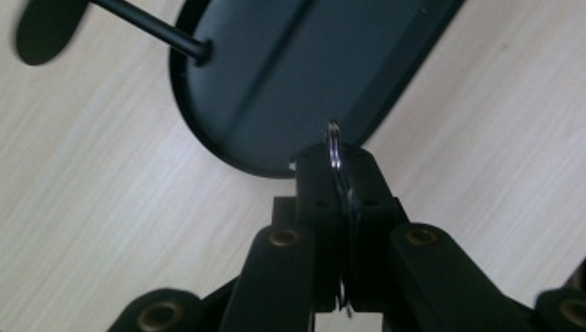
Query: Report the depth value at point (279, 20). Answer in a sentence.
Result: The camera is separated from point (279, 20) by 27.4cm.
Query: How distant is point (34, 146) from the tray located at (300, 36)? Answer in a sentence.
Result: In the real scene, the tray located at (300, 36) and point (34, 146) are separated by 21.7cm, point to point.
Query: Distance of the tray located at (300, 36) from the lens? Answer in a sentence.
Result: The tray located at (300, 36) has a depth from the camera of 27.6cm.
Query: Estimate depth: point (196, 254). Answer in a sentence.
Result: Relative to the camera, point (196, 254) sits at a depth of 30.1cm.
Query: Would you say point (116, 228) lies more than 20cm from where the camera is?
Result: yes
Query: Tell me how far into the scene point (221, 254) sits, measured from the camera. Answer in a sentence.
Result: The distance from the camera to point (221, 254) is 30.0cm.
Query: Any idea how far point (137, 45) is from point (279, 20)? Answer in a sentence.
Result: Measured in 3D, the distance from point (137, 45) to point (279, 20) is 10.6cm.
